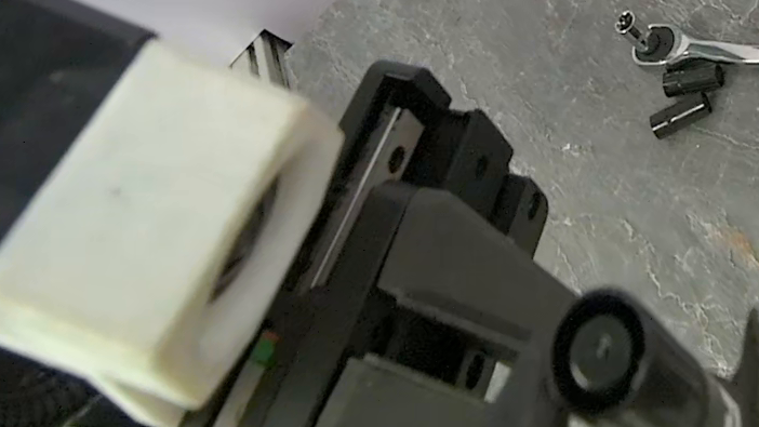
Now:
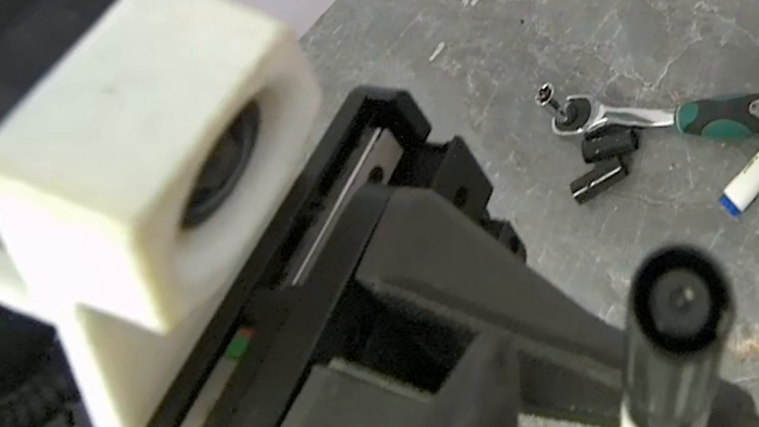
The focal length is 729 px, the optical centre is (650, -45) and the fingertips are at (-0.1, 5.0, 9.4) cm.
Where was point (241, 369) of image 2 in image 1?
[269, 375]
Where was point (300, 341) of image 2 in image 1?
[328, 342]
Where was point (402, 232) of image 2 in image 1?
[422, 244]
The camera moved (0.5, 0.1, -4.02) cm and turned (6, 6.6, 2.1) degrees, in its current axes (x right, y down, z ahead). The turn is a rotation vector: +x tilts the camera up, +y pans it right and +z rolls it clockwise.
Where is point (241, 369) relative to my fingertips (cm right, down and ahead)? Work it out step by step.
Match in image 1: (269, 375)
Lens distortion: small
Without the rotation = (269, 375) rotated by (-6, -6.6, -2.1) degrees = (140, 539)
Parallax in y = 539 - 369 = 170 px
Pixels from centre = 539 - (-45) = 584 px
Depth = (focal length × move down - pixels from centre × move ahead) / parallax = (729 × 0.1 - 584 × (-4.02)) / 170 = (72.9 - (-2347.68)) / 170 = 2420.58 / 170 = 14.2 cm
Right of the camera ≈ -8.0 cm
Down from the camera ≈ 7.6 cm
Offset = (right, down, depth) - fingertips = (-8.0, 7.6, 14.2) - (-0.1, 5.0, 9.4) = (-7.9, 2.6, 4.8) cm
Between the fingers? no
